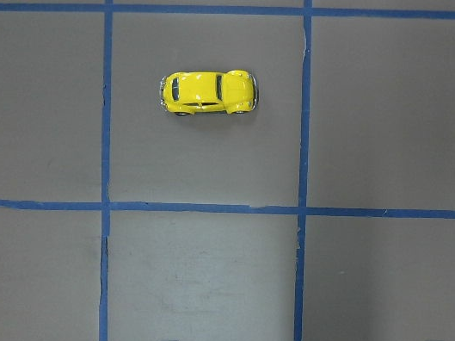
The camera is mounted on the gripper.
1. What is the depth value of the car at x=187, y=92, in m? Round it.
0.45
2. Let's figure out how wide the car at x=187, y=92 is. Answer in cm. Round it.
4
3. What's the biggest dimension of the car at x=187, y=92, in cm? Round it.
12
